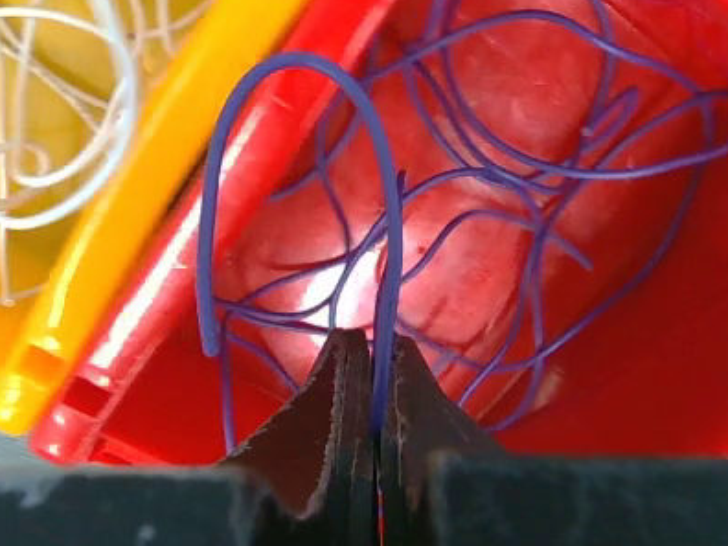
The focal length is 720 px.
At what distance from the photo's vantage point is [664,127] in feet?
0.602

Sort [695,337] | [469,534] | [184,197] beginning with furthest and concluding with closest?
[695,337]
[184,197]
[469,534]

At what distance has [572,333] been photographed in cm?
20.5

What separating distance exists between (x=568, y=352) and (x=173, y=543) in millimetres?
186

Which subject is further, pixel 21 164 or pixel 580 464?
pixel 21 164

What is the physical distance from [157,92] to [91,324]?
4.2 centimetres

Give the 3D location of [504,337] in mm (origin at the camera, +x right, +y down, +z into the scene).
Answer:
(41, 19, 210)

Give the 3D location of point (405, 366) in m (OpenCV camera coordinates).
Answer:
(0.007, 0.015, 0.120)

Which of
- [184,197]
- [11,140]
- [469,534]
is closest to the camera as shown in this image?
[469,534]

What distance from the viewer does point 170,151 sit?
0.114 meters

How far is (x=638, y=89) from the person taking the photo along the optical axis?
0.588 feet

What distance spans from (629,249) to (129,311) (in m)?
0.136

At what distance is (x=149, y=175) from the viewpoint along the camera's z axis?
116mm

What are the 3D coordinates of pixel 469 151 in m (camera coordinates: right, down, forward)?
(0.028, -0.032, 0.187)

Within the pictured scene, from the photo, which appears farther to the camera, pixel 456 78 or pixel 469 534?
pixel 456 78

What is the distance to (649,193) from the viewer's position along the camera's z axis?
0.629 ft

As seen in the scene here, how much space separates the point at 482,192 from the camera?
192 mm

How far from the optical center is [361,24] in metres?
0.106

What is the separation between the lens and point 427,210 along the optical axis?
0.637ft

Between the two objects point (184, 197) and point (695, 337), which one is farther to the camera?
point (695, 337)

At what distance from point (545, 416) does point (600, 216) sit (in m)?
0.058

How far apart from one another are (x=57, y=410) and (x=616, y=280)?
14.6cm

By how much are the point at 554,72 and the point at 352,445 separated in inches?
4.93
